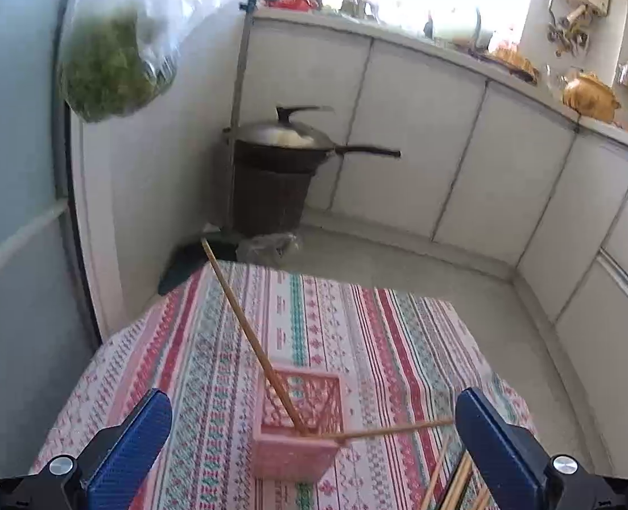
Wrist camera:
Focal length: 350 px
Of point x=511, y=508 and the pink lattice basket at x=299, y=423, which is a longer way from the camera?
pink lattice basket at x=299, y=423
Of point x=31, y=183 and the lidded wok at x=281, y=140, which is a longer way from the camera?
lidded wok at x=281, y=140
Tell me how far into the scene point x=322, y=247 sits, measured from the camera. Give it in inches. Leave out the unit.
48.7
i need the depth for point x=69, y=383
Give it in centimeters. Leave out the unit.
34.9
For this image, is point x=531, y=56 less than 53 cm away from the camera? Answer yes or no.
no
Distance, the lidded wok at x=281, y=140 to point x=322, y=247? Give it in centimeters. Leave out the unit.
46.3
